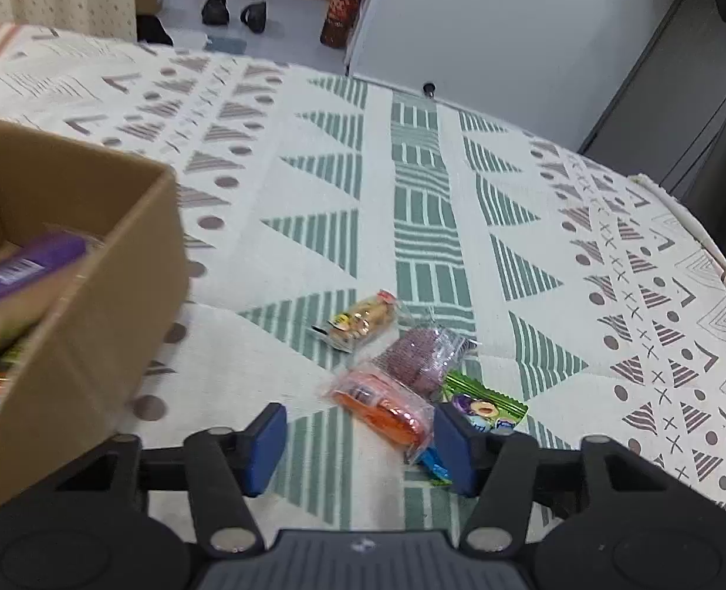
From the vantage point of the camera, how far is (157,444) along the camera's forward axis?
0.601 feet

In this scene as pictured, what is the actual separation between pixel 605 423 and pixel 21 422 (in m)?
0.33

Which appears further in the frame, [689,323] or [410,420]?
[689,323]

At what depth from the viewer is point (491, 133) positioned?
1.597 feet

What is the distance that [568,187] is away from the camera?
0.46m

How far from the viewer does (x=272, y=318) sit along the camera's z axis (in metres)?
0.25

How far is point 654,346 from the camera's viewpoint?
0.34 metres

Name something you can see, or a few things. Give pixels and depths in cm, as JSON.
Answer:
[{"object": "cardboard box", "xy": [91, 291], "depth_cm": 12.3}]

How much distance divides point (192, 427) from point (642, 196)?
615 mm

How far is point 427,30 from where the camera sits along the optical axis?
49.82 inches

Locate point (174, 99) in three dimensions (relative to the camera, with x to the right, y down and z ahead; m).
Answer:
(-0.188, -0.197, 0.377)

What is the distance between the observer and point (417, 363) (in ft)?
0.79

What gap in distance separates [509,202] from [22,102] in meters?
0.52

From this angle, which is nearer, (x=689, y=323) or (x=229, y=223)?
(x=229, y=223)

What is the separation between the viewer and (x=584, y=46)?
3.897 feet

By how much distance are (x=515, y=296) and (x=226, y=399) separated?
22.4cm

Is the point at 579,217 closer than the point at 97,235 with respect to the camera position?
No

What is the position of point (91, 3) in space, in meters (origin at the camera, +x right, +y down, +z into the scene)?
(-0.472, -0.516, 0.525)
